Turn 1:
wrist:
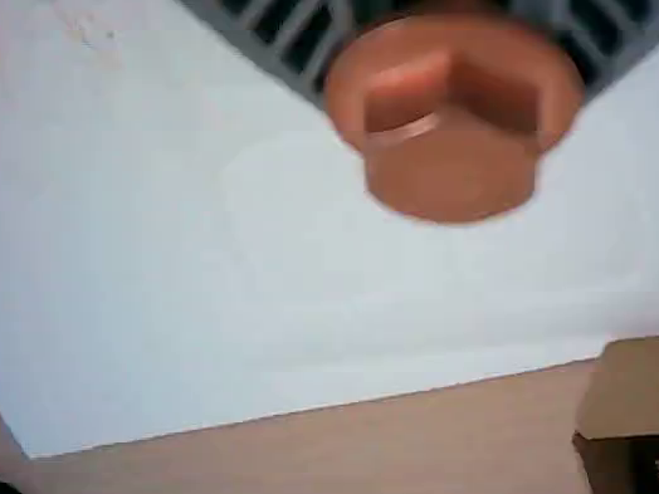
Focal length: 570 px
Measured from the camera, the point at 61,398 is twenty-three centimetres away.
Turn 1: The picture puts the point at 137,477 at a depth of twenty-four centimetres.
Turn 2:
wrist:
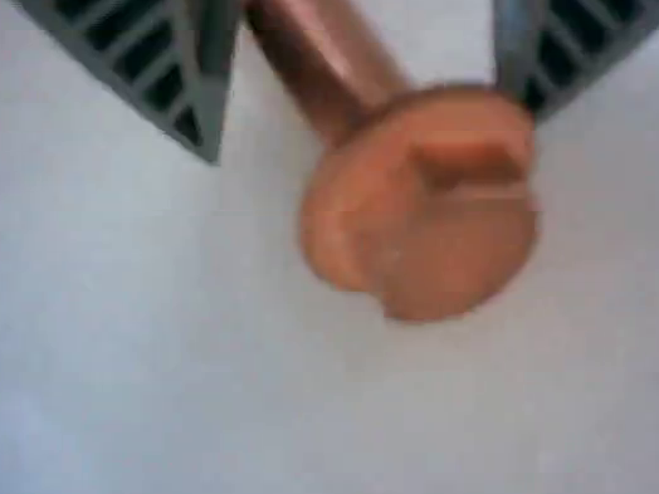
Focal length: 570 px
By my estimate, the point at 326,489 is fourteen centimetres from the camera.
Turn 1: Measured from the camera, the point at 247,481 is twenty-five centimetres away.
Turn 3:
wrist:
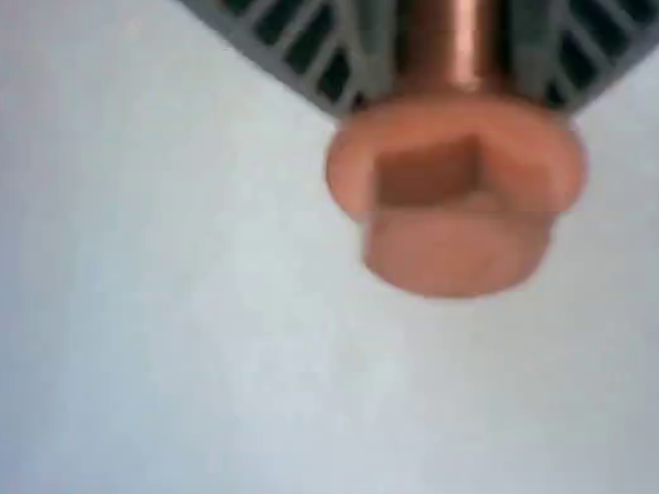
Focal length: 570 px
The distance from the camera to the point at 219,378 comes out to fourteen centimetres.
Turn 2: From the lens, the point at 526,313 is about thirteen centimetres away.
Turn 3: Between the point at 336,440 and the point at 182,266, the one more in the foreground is the point at 182,266.
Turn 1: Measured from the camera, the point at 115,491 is twenty-three centimetres away.
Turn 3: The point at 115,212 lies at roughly twelve centimetres from the camera.
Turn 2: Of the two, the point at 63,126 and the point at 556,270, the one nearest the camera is the point at 63,126.
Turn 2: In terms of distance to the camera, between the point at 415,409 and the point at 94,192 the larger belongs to the point at 415,409.
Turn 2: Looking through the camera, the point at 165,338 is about twelve centimetres away.
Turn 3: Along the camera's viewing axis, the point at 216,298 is thirteen centimetres out.
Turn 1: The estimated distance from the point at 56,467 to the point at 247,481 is eight centimetres.
